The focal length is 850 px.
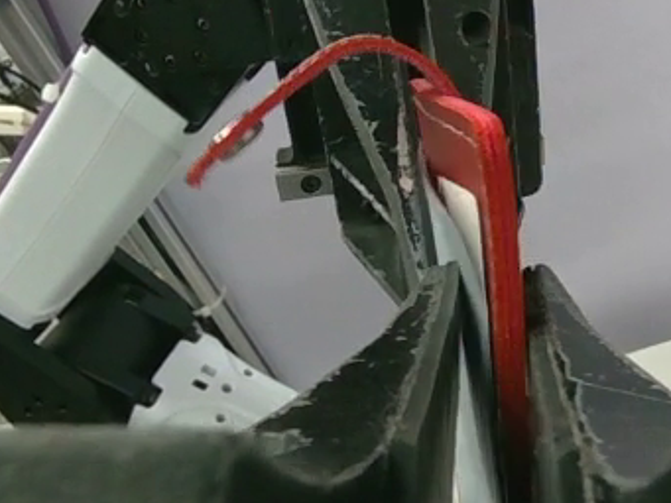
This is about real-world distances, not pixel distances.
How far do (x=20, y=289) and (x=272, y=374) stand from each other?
1.526 feet

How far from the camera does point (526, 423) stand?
4.51 inches

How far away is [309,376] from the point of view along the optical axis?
0.880 meters

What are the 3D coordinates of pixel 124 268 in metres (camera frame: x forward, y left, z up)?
(0.504, 0.113, -0.008)

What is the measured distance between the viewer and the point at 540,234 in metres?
0.751

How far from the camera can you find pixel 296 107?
0.804 ft

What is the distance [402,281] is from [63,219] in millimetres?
233

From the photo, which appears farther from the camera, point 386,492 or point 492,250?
point 492,250

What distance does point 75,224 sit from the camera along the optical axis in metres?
0.411

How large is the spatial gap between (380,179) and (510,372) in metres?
0.093

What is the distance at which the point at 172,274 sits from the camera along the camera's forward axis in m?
0.791

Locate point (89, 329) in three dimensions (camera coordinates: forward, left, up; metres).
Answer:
(0.482, 0.125, -0.039)

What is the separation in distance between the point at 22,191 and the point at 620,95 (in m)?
0.460

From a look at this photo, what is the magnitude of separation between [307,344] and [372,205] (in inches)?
25.04

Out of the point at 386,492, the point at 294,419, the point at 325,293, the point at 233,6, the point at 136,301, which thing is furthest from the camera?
the point at 325,293

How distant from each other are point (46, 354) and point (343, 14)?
31.9 centimetres

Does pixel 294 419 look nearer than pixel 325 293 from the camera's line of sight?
Yes

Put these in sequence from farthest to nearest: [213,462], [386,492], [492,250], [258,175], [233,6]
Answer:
[258,175] → [233,6] → [492,250] → [386,492] → [213,462]

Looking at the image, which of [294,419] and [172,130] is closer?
[294,419]

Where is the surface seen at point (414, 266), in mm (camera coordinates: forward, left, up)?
(209, -20, -4)

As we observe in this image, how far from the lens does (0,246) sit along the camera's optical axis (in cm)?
43.0

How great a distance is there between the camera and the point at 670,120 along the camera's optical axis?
669 mm

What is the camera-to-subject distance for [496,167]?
0.112 m
